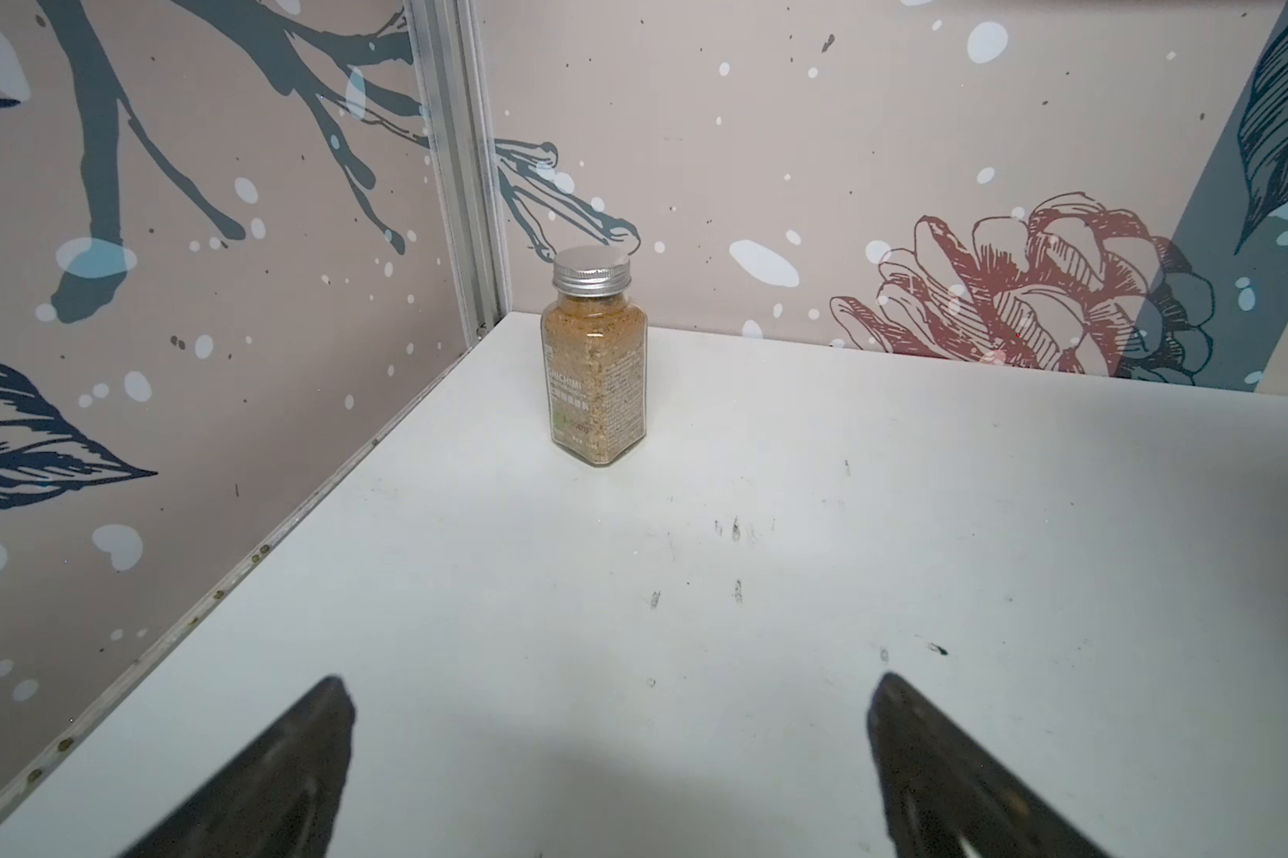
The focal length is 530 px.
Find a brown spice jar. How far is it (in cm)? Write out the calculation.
Location: (596, 372)
Edge pixels: (544, 360), (646, 352)
Size in the image = sqrt((646 - 544)^2 + (360 - 352)^2) = 102 px
True size ≈ 5.9 cm
Depth = focal length * true size / size in the image = 530 * 5.9 / 102 = 30.7 cm
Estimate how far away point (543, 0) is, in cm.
42.1
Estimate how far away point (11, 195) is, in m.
0.217
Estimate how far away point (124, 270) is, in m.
0.258
